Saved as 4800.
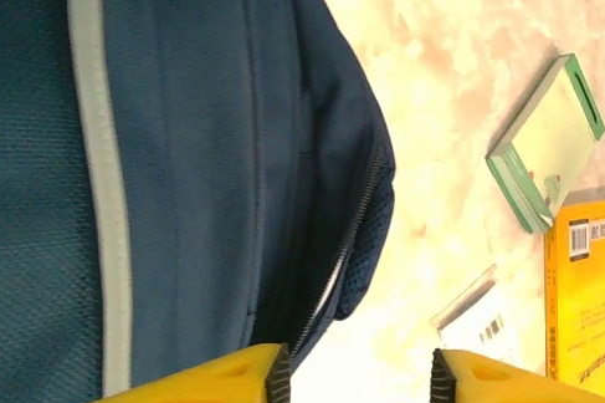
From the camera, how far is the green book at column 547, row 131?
16.9 inches
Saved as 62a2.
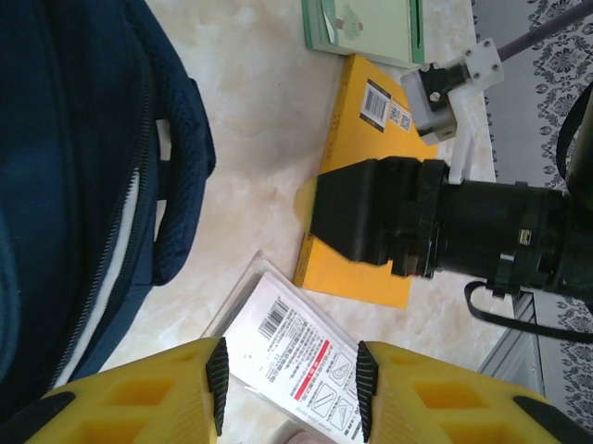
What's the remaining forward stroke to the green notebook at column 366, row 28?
12.6 inches
